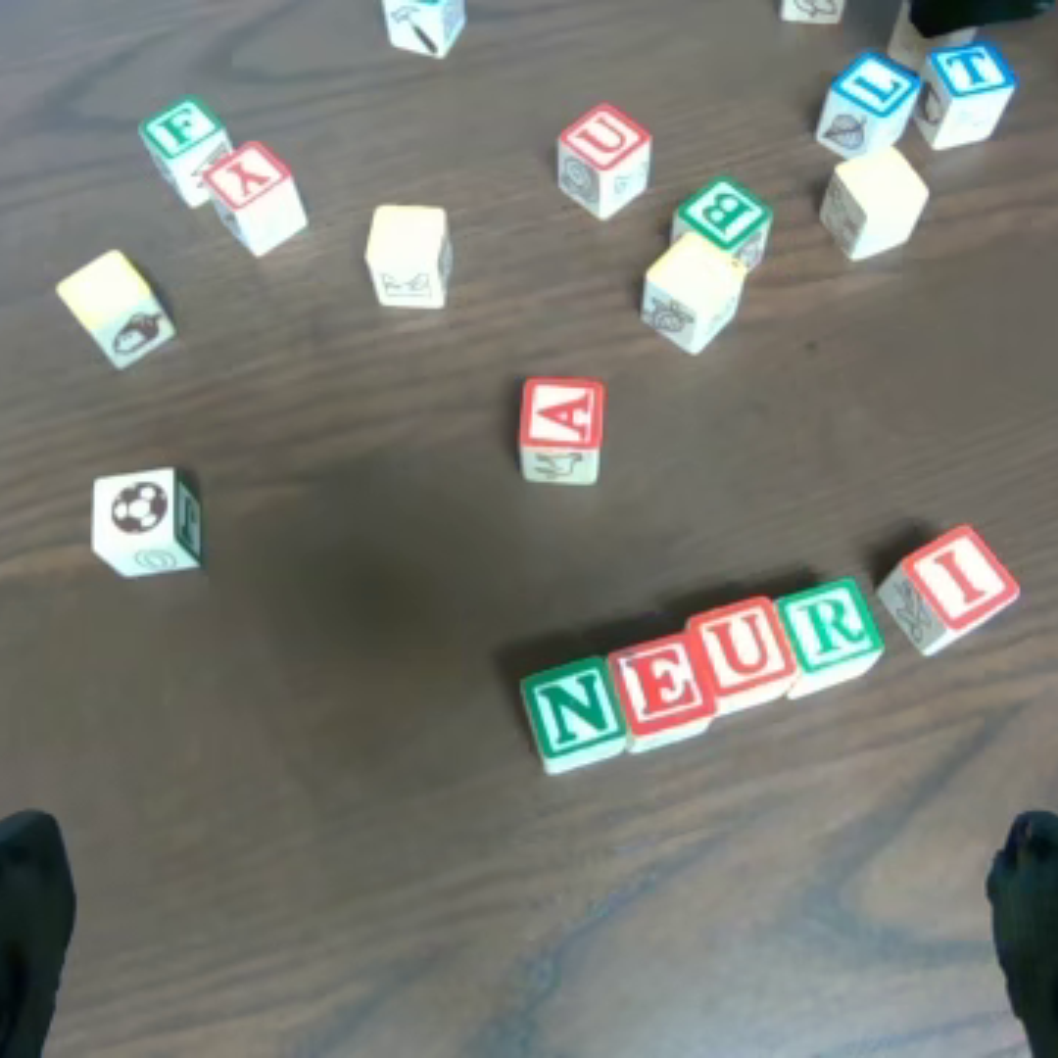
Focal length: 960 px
Input: If objects were handed over in order from the top of the image to the bottom, which of the white cube at (877, 195) or the block at (947, 589) would be handed over first?
Output: the white cube
Input: Would the white cube at (877, 195) survive a crop that discards the right half of the image?
Output: no
Input: After rotating the image 180 degrees, would the white cube at (877, 195) be shown higher than the block at (947, 589)?
Output: no
Input: If you had to point to where the white cube at (877, 195) is, would you point right or left of centre?
Output: right
